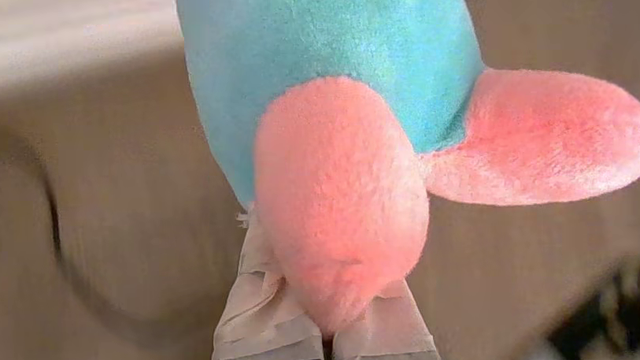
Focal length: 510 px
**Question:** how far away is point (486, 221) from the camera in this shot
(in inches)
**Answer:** Approximately 48.5 in.

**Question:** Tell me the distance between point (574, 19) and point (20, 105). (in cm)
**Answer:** Approximately 140.4 cm.

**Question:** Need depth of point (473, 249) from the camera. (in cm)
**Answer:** Approximately 119.8 cm.

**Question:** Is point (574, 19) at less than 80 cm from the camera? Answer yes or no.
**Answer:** No.

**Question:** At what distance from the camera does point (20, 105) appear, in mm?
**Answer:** Approximately 722 mm.

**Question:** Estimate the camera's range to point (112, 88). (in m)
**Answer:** Approximately 0.800 m.

